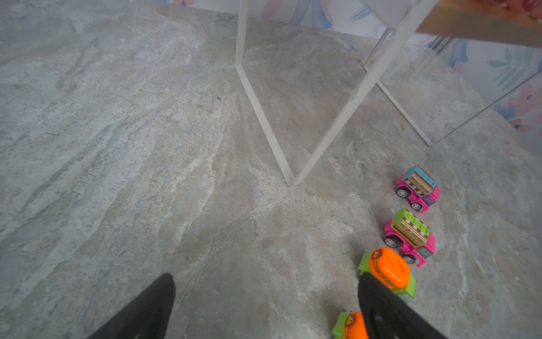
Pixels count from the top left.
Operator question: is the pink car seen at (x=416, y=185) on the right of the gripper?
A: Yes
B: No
A
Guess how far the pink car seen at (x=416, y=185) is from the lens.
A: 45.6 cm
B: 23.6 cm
B
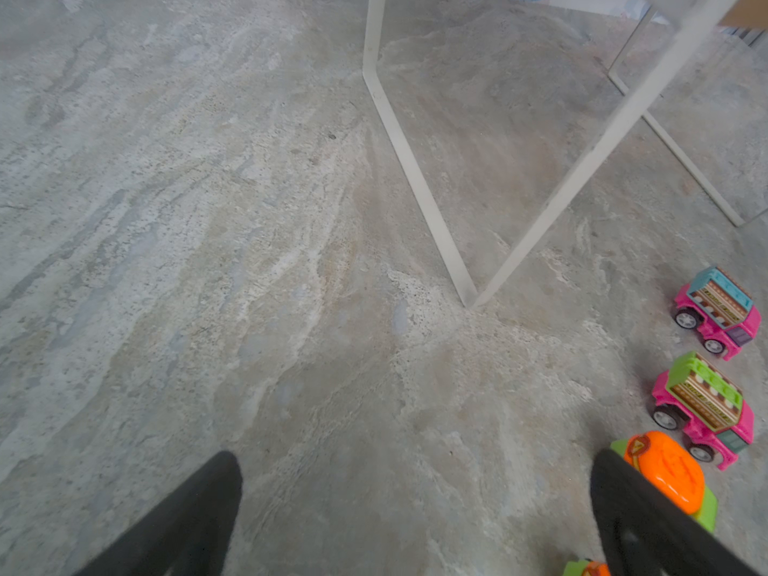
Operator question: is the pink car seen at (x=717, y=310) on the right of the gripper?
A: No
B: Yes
B
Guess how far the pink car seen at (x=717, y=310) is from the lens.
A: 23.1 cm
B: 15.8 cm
A
